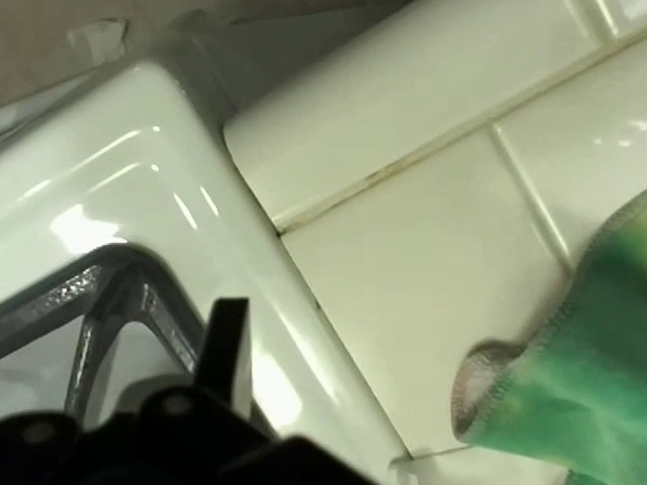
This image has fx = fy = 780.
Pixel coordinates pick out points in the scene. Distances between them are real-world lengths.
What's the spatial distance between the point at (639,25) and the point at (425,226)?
approximately 8.9 cm
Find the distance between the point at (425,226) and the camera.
approximately 26.2 cm
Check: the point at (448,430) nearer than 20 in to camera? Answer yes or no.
yes
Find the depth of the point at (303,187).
approximately 26.6 cm
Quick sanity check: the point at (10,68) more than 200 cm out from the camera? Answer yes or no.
no
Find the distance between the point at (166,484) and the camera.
approximately 11.1 cm
